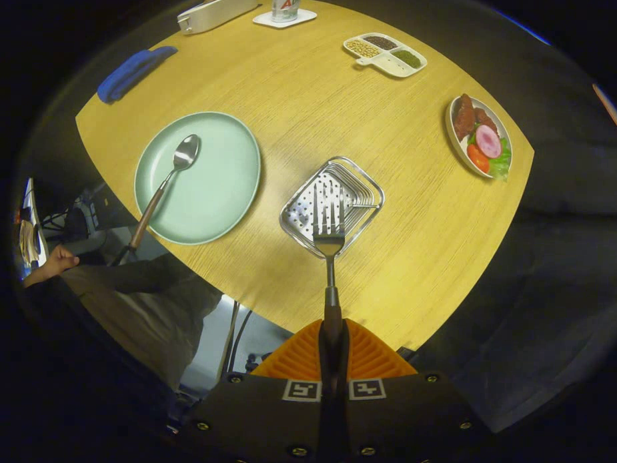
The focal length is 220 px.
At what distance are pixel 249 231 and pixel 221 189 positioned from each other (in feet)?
0.259

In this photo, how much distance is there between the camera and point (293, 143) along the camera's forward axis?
0.946 feet

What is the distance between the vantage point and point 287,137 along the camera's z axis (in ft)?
0.942

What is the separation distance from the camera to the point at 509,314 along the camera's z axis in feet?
1.185

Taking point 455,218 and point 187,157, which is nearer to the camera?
point 187,157

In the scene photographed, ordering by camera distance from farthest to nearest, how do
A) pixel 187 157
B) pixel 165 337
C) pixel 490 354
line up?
pixel 490 354
pixel 165 337
pixel 187 157

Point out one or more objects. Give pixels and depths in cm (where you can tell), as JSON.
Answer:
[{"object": "counter", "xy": [331, 115], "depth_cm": 28.7}, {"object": "white coaster", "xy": [306, 17]}, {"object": "fork", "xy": [329, 245]}]

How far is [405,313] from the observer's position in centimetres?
32.9

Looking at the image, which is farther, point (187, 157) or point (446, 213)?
point (446, 213)

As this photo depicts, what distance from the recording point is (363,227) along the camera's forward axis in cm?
30.5

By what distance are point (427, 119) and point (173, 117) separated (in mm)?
440

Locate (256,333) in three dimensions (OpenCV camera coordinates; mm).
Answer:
(-296, 622, 1035)

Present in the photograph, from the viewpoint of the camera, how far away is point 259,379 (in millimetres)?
66

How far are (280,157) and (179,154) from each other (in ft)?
0.510

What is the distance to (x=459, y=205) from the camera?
314mm

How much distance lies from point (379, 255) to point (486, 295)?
1.201 ft

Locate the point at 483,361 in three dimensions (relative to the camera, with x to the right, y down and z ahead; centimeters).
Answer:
(46.8, 41.8, 34.8)

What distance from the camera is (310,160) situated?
0.293 m
